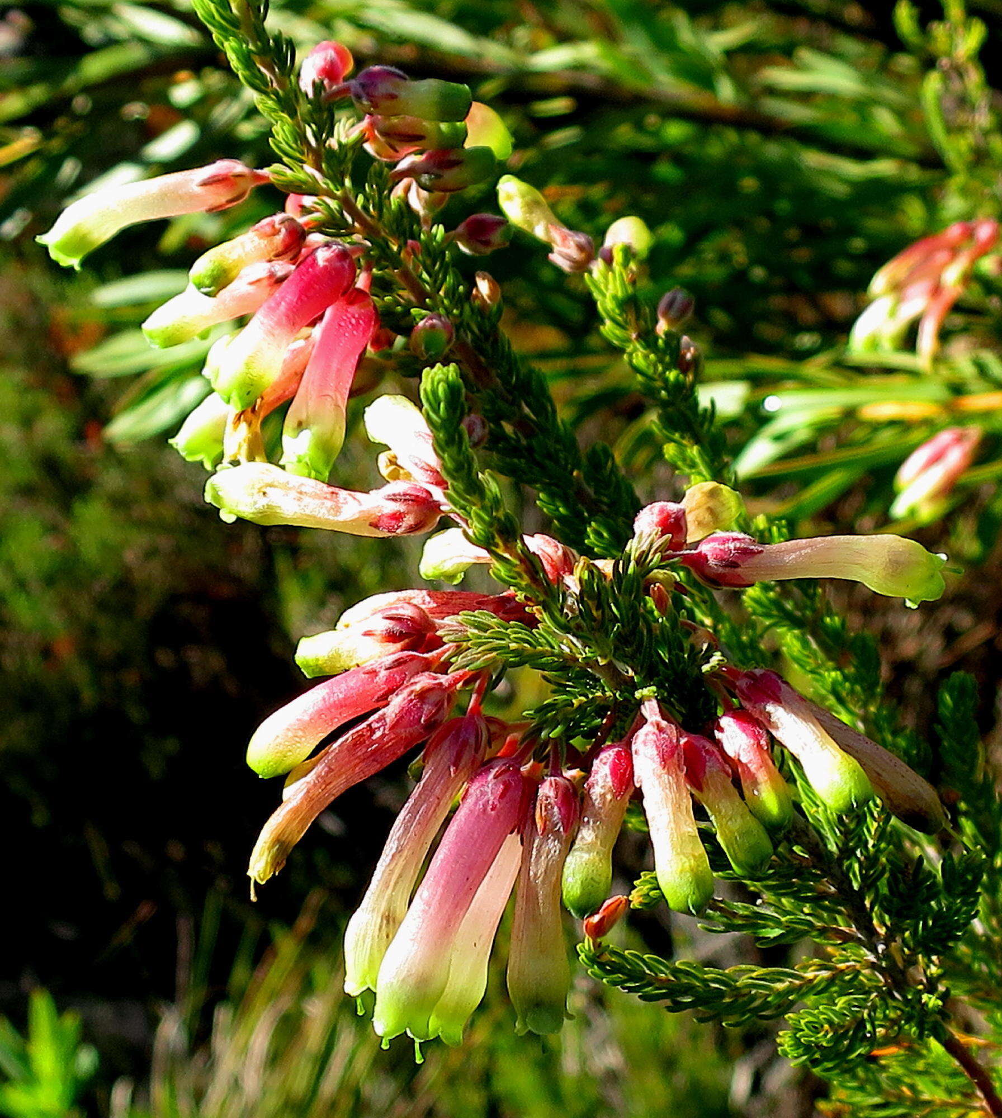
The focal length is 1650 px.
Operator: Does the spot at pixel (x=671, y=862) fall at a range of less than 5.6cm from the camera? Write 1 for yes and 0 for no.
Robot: 0
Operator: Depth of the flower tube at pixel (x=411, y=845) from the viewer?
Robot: 13.4cm
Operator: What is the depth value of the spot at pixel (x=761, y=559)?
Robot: 13.2cm
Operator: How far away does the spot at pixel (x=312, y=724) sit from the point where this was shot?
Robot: 13.2cm
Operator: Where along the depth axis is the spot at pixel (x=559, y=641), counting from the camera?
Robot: 12.9cm
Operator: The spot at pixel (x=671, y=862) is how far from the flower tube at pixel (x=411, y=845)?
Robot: 2.3cm
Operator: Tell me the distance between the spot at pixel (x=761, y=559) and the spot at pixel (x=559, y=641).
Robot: 1.8cm
